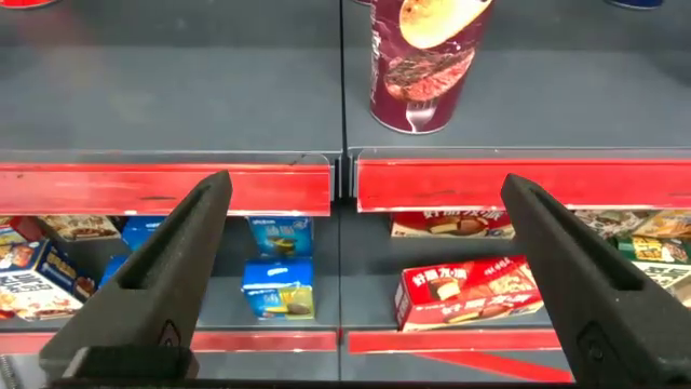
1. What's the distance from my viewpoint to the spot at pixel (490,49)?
32.4 centimeters
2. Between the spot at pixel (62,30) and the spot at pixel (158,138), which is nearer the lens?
the spot at pixel (158,138)
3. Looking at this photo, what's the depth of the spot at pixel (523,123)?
26.3 centimeters
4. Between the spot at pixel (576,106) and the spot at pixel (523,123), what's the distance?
5.2 centimeters
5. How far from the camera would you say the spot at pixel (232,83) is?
29.5 centimeters
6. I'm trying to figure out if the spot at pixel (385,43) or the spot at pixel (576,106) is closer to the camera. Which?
the spot at pixel (385,43)
